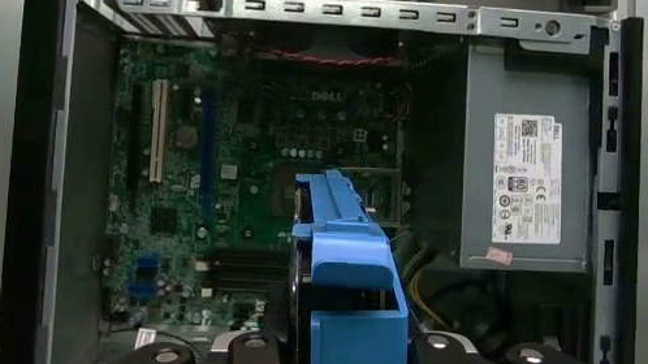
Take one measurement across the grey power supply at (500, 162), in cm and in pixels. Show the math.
Real size ≈ 12.9 cm
Edges: (496, 267), (505, 54)
Size in the image = √((505 − 496)² + (267 − 54)²) = 213 px
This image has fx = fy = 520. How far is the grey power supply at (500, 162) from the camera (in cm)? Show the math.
Distance from the camera = focal length × real size / size in the image = 520 × 12.9 / 213 = 31.5 cm
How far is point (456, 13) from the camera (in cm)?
29.7
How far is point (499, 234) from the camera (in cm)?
30.8
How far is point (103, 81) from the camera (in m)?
0.401
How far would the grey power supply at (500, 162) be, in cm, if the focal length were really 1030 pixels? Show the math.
Distance from the camera = focal length × real size / size in the image = 1030 × 12.9 / 213 = 62.4 cm
